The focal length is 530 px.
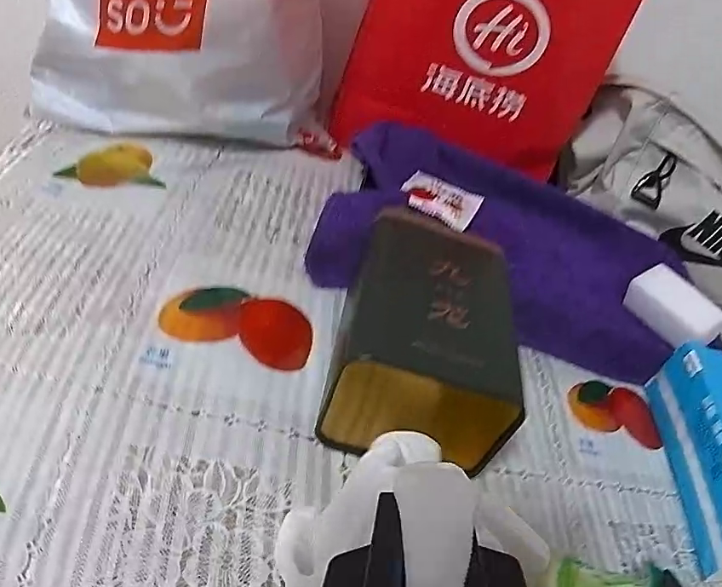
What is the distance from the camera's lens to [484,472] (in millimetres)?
245

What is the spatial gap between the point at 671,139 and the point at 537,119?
5.67 inches

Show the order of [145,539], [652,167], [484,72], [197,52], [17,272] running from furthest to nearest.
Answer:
[652,167]
[484,72]
[197,52]
[17,272]
[145,539]

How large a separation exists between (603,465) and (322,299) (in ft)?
0.637

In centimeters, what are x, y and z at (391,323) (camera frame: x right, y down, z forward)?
(1.2, 1.2, 21.3)

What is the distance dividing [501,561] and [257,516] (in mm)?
132

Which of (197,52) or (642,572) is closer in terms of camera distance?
(642,572)

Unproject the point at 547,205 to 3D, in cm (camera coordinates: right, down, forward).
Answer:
(17.9, -9.0, 48.4)

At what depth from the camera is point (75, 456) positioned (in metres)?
0.187

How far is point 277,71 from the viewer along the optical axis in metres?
0.380

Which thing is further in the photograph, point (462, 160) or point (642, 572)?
point (462, 160)

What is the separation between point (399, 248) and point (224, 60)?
0.210m

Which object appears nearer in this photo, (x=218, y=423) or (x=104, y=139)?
(x=218, y=423)

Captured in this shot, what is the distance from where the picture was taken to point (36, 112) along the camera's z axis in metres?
0.378

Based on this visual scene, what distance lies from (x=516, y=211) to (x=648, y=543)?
1.076 ft

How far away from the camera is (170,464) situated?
200mm

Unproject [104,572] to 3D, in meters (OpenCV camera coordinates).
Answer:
(-0.098, 0.096, 0.155)

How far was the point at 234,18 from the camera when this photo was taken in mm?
321

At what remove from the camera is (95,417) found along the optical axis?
204 millimetres

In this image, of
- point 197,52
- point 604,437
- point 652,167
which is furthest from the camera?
point 652,167

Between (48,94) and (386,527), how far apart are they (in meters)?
0.445

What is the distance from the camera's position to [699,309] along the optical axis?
1.211ft

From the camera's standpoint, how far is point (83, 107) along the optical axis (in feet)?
1.222
